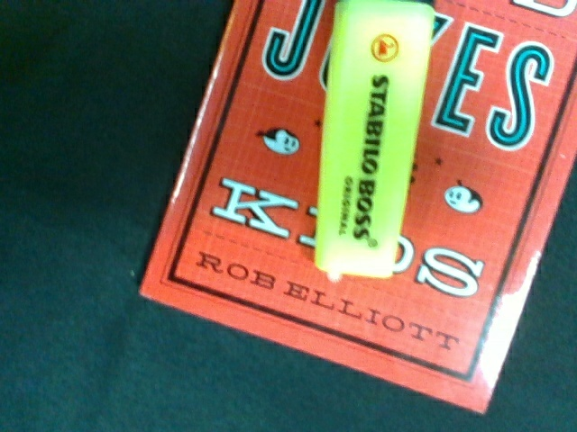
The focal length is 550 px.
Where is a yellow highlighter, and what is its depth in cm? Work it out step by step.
Location: (381, 36)
Edges: (322, 133), (415, 143)
Size in pixels = √((415 − 322)² + (143 − 133)²) = 94 px
Physical size ≈ 2.5 cm
Distance = focal length × physical size / size in pixels = 550 × 2.5 / 94 = 14.6 cm
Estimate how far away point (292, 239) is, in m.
0.160
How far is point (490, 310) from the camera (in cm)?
15.9
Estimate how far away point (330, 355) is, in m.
0.161
